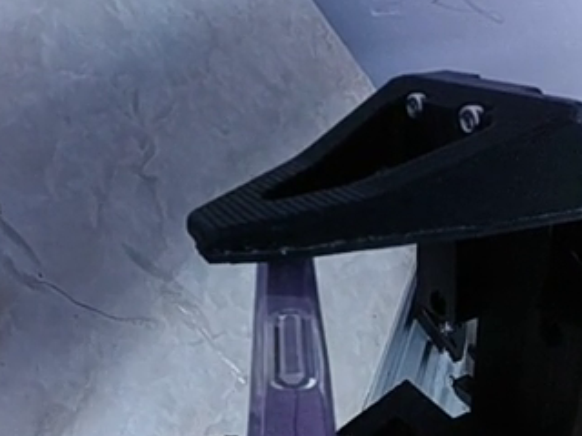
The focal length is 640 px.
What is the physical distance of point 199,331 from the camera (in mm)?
333

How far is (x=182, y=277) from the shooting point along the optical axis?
0.34m

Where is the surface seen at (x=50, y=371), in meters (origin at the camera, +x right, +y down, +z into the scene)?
(-0.100, 0.066, 0.253)

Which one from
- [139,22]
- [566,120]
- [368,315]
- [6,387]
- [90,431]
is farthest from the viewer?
[368,315]

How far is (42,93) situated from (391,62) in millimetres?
516

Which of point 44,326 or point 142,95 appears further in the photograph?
point 142,95

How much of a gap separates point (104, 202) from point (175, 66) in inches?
5.42

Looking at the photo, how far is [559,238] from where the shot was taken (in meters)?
0.14

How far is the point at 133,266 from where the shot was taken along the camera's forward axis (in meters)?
0.32

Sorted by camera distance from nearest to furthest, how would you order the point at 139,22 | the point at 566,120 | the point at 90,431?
the point at 566,120 → the point at 90,431 → the point at 139,22

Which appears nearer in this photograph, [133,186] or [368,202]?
[368,202]

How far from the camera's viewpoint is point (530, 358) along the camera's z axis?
15.6 cm

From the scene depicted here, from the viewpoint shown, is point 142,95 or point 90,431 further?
point 142,95

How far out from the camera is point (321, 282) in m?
0.44

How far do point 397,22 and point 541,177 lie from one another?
649 mm

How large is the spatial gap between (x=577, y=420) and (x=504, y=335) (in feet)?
0.10

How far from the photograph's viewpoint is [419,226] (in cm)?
11.9

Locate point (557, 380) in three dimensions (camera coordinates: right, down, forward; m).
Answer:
(0.066, 0.041, 0.148)

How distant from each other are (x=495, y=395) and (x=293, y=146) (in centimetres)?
34.2

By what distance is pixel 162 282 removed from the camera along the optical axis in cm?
32.8

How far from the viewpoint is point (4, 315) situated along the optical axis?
9.72 inches

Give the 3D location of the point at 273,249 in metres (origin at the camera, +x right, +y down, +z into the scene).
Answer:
(-0.003, 0.006, 0.118)

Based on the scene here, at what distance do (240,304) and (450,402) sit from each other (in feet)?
0.76
